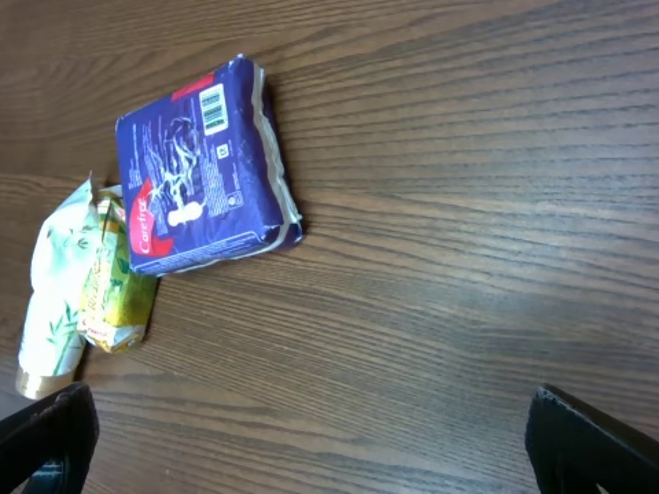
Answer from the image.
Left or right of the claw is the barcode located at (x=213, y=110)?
Left
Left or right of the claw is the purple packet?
Left
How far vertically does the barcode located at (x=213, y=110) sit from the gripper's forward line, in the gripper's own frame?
Up by 3.0 cm
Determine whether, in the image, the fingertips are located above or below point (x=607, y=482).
Above
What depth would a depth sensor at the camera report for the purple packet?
Approximately 29.4 cm
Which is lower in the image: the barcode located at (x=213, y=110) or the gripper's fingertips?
The gripper's fingertips
